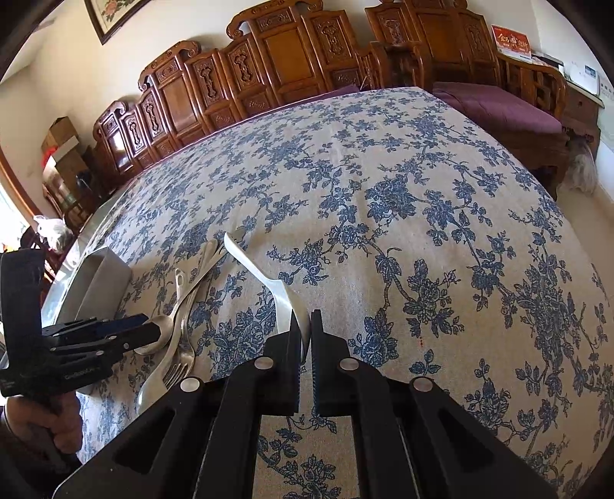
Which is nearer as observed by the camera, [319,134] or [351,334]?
[351,334]

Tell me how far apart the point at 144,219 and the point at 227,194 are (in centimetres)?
21.2

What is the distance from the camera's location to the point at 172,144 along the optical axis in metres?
1.215

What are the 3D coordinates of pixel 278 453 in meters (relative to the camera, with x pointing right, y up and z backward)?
(-0.016, -0.116, -0.105)

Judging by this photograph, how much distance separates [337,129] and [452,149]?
0.616 ft

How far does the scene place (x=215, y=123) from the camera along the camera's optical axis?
1.118 m

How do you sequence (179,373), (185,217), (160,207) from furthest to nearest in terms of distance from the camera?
(160,207) > (185,217) > (179,373)

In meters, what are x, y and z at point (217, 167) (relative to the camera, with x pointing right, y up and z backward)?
(-0.164, 0.170, -0.396)

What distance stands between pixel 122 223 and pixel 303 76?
104.3 cm

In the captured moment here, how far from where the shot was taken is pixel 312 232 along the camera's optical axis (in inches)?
8.25

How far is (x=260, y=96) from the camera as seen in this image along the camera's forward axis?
3.297 feet

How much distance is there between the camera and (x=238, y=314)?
6.99 inches

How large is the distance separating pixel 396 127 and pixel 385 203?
0.189 meters

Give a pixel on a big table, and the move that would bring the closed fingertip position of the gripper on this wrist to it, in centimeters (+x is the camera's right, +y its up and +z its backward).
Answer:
(383, 200), offset (7.2, 9.2, -7.9)

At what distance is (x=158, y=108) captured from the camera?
1.055 metres

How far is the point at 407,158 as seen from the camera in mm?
241

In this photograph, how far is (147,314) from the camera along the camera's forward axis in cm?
21.2

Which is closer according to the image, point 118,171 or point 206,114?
point 206,114
